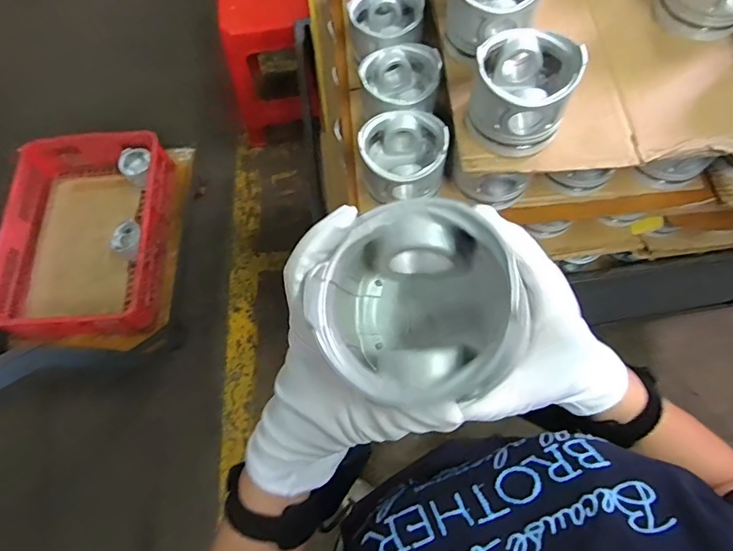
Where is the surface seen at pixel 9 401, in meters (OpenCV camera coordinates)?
(-1.167, 0.413, 1.588)

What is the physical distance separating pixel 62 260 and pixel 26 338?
27.6 cm

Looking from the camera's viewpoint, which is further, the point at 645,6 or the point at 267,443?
the point at 645,6

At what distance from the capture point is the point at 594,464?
0.914 feet

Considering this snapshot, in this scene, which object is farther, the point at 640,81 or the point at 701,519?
the point at 640,81

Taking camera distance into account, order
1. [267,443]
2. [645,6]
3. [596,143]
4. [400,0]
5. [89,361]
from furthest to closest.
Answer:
1. [89,361]
2. [400,0]
3. [645,6]
4. [596,143]
5. [267,443]

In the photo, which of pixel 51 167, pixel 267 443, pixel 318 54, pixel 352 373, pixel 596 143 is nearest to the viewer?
pixel 352 373

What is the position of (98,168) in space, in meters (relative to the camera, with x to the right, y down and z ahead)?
(-0.886, -0.354, 1.606)

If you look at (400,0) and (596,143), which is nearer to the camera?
(596,143)

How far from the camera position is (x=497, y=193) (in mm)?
585

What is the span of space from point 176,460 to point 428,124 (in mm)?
1909

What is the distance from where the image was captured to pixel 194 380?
82.01 inches

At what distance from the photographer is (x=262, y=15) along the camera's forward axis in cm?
139.8

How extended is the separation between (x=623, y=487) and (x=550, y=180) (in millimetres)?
438

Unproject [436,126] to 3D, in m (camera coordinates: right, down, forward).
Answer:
(0.085, -0.182, 0.583)

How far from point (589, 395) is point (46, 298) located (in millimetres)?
1550

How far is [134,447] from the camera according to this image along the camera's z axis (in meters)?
1.907

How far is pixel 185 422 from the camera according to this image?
81.75 inches

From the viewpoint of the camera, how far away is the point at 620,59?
0.581 metres

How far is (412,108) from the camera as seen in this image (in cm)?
59.8

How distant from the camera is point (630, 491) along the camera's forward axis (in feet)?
0.856

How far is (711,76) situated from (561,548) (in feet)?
1.886

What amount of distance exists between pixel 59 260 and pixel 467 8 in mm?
1453
